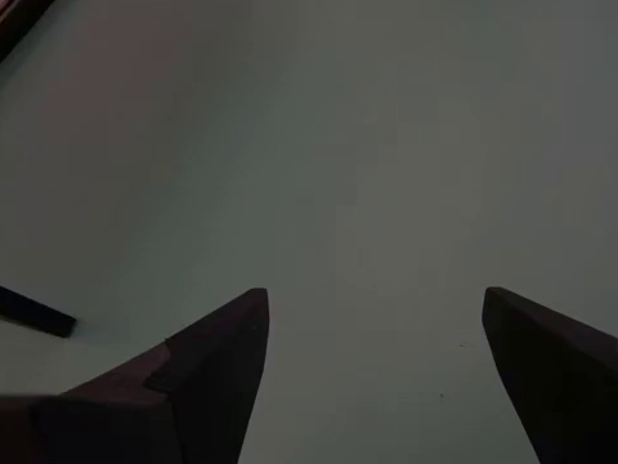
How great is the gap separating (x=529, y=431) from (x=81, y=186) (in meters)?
0.291

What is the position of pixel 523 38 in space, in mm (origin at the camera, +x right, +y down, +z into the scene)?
(139, -126, 260)

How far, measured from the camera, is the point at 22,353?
0.234m

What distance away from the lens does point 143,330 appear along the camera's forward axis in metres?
0.223

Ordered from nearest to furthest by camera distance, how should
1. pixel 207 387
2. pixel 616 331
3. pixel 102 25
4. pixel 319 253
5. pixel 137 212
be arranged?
pixel 207 387
pixel 616 331
pixel 319 253
pixel 137 212
pixel 102 25

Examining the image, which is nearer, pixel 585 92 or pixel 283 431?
pixel 283 431

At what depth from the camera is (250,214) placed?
243 mm

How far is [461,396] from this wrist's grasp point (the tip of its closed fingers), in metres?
0.093

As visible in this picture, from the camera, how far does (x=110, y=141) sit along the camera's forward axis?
301 millimetres

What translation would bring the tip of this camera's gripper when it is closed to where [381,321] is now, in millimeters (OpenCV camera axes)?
(16, 22, 86)

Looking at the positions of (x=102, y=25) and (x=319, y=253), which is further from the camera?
(x=102, y=25)

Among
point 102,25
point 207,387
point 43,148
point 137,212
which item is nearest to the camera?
point 207,387

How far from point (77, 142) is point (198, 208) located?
0.405 ft

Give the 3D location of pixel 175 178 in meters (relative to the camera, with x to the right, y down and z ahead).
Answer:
(-0.084, -0.034, 0.270)

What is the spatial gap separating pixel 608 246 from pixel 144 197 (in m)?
0.258

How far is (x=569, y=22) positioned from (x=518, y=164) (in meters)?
0.120

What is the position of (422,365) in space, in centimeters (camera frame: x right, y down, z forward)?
(5.1, 5.9, 18.1)

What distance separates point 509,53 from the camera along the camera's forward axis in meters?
0.256

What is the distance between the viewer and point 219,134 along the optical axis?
27.9 cm

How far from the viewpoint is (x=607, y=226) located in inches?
7.47

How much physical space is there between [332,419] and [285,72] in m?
0.226

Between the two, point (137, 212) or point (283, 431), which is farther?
point (137, 212)

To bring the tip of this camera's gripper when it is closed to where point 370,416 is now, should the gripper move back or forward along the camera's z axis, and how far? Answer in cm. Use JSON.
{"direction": "forward", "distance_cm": 6.8}

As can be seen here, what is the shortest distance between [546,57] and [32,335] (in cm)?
34.2

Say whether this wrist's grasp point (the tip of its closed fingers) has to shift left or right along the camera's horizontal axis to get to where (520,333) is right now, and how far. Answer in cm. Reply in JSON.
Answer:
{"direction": "right", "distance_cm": 2.6}

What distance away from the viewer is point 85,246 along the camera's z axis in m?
0.260

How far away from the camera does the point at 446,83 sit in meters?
0.256
